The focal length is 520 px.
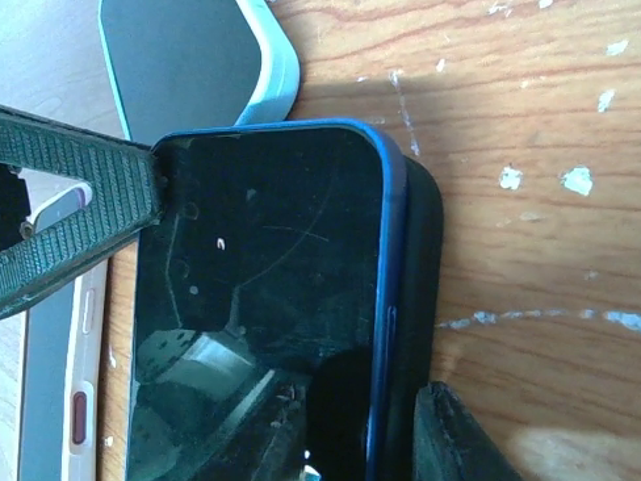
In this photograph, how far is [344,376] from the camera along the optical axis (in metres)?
0.098

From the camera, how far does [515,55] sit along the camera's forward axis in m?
0.092

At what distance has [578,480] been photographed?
77 mm

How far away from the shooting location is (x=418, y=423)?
0.271 feet

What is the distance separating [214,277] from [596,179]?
0.274ft

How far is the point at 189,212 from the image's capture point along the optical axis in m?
0.128

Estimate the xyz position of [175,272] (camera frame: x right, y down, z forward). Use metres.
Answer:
(-0.036, 0.008, 0.132)

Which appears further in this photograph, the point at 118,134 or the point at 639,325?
the point at 118,134

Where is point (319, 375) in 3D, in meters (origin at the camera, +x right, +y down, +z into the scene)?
(0.000, 0.026, 0.102)

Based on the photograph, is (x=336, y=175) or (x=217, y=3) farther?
(x=217, y=3)

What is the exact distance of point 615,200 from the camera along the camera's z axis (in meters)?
0.077

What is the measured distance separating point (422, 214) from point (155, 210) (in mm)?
63

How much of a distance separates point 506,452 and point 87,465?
6.96 inches

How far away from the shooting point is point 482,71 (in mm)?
97

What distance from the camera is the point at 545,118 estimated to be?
0.087 metres

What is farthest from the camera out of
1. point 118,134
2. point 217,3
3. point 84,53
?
point 84,53

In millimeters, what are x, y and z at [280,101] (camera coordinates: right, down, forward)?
(-10, -36, 135)

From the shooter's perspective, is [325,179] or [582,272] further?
[325,179]

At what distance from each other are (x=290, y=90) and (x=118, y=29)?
0.123m

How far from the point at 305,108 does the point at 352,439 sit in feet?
0.275

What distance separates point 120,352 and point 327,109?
13.5 centimetres

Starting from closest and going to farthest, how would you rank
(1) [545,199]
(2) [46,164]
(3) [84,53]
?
(1) [545,199] → (2) [46,164] → (3) [84,53]

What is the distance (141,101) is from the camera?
0.189 meters
